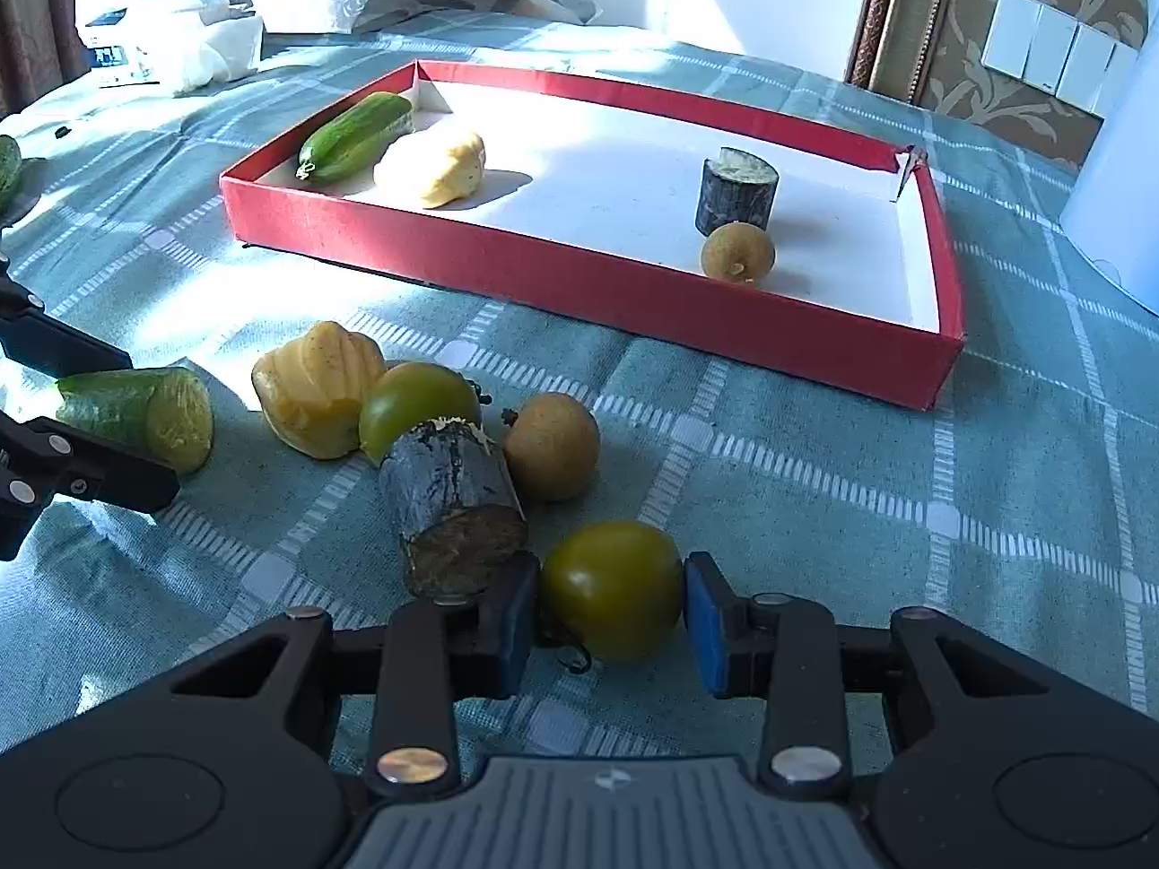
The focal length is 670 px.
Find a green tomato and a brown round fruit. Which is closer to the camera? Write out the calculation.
Green tomato: at (614, 577), depth ≈ 13.1 cm
Brown round fruit: at (553, 439), depth ≈ 18.2 cm
Compare the depths: 13.1 < 18.2
Answer: green tomato
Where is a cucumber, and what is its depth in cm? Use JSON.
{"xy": [354, 140], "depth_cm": 30.2}
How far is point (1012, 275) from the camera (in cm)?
32.9
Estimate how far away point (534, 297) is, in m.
0.25
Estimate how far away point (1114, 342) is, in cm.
30.0
